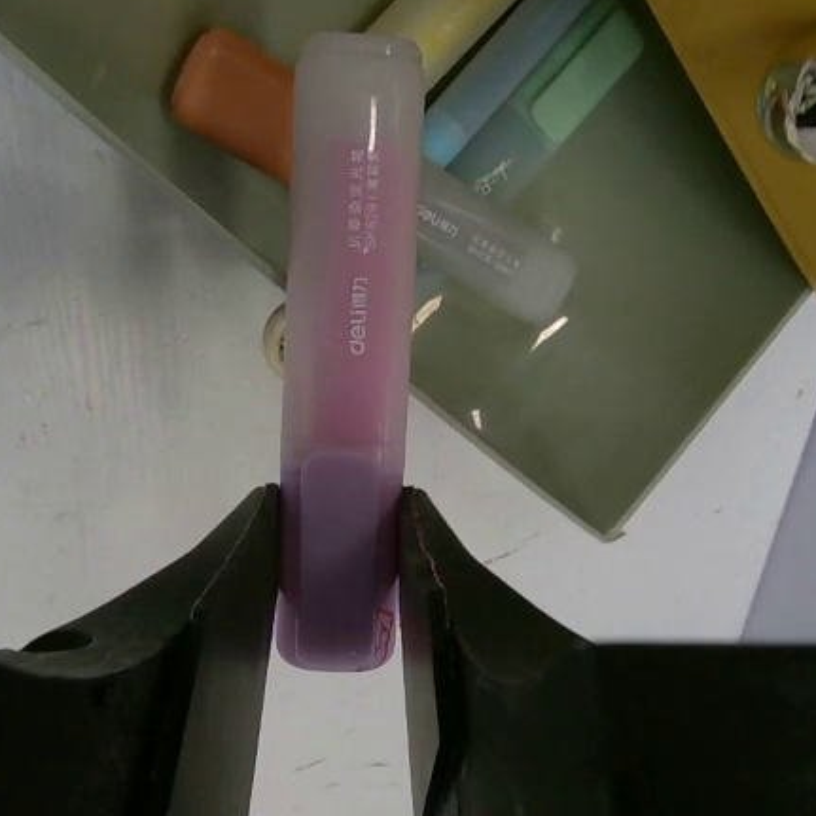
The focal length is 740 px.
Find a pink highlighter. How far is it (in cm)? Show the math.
Location: (360, 93)
Edge pixels: (336, 670), (361, 34)
Size in the image = √((361 - 336)² + (670 - 34)²) = 636 px
Real size ≈ 11.3 cm
Depth = focal length × real size / size in the image = 740 × 11.3 / 636 = 13.1 cm
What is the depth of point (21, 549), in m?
0.24
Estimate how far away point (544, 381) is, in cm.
23.8
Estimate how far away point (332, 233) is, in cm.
12.8
